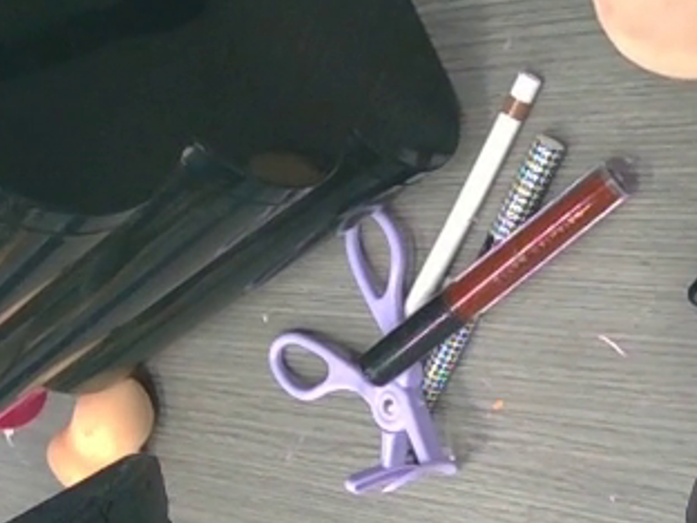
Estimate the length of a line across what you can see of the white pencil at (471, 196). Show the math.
Actual size ≈ 8.8 cm
Opposite edges: (414, 312), (532, 74)
Size in pixels = √((532 - 414)² + (312 - 74)²) = 266 px
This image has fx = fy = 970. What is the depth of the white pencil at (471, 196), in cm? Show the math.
Distance = focal length × actual size / size in pixels = 970 × 8.8 / 266 = 32.1 cm
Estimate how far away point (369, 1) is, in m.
0.275
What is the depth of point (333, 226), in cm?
30.9
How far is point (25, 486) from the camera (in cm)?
49.7
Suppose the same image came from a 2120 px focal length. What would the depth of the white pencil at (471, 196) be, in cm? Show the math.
Distance = focal length × actual size / size in pixels = 2120 × 8.8 / 266 = 70.1 cm
